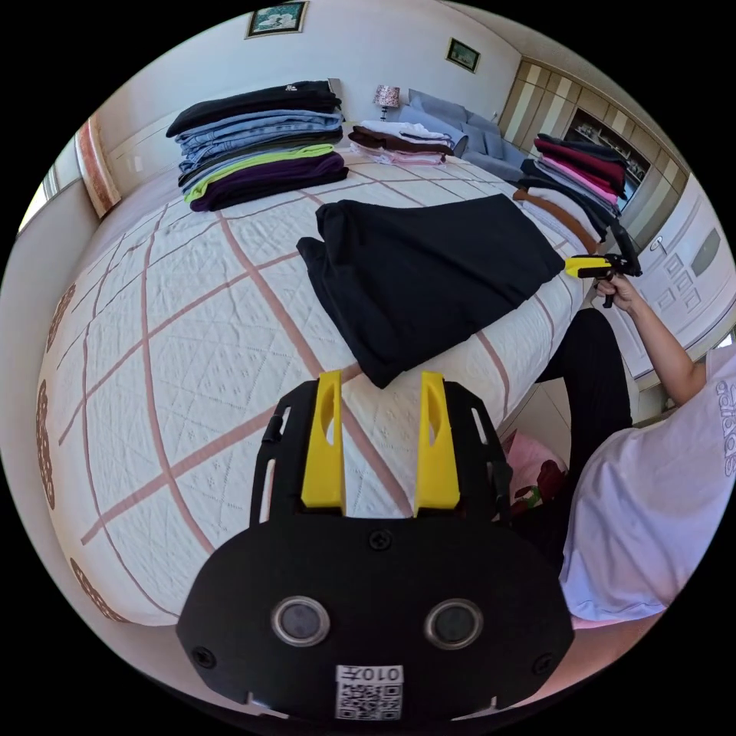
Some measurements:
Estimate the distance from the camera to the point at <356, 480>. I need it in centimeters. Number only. 20.4
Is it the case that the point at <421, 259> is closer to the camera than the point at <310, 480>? no
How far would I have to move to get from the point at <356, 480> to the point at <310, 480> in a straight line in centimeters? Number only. 15.3
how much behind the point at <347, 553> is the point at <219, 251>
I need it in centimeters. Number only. 26.1
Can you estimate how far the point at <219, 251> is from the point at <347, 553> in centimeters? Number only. 47.6
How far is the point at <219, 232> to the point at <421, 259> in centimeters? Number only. 41.6
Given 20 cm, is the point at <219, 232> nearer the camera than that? no
